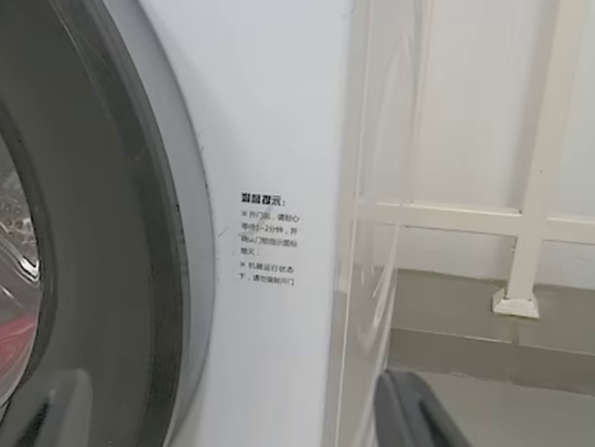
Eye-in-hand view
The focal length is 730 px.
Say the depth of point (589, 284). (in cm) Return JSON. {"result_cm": 148.9}
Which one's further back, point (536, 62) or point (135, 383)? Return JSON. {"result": "point (536, 62)"}
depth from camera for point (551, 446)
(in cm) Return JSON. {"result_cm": 108.9}
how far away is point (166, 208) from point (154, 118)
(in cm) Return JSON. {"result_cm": 4.0}
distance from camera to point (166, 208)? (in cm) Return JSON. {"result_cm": 32.9}
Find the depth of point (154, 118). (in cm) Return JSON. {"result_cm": 33.0}
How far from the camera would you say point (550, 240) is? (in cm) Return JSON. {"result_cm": 147.5}
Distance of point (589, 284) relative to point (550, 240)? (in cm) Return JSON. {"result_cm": 12.3}
